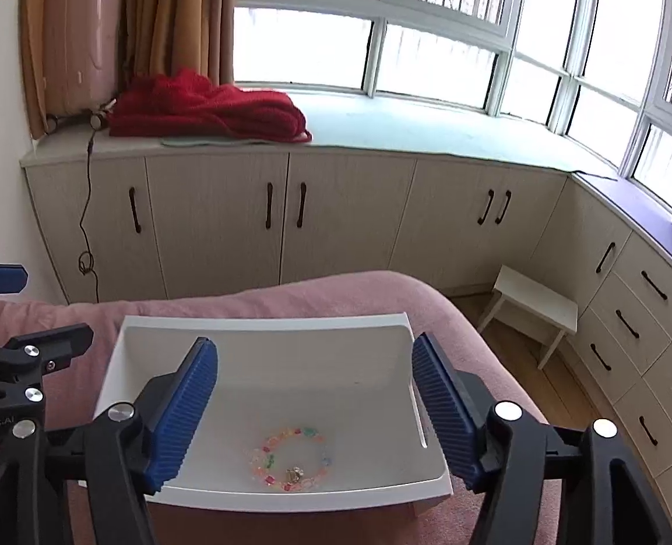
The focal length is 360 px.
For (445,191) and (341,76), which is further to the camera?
(341,76)

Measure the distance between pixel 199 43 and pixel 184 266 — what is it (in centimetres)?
68.3

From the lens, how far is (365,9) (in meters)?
1.11

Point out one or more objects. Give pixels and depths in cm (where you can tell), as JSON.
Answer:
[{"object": "pastel bracelet", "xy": [289, 460]}, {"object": "bin", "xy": [259, 336], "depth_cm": 33.2}]

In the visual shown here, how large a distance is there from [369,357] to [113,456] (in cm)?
32.2

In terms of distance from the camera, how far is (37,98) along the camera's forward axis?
0.59 meters

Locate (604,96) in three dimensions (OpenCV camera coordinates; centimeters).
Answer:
(147.6, -90.6, 135.2)

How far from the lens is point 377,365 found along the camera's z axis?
382 millimetres

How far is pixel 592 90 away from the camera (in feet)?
4.62

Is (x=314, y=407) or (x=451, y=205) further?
(x=451, y=205)

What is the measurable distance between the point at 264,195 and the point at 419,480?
29.77 inches

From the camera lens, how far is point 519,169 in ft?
3.42

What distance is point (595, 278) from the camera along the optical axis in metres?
1.04

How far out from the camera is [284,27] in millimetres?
1141

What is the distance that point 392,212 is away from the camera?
1.02m

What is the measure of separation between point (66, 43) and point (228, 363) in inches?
37.13

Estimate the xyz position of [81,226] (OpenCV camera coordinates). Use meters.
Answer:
(-0.673, -0.110, 0.771)

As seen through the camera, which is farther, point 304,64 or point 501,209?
point 304,64
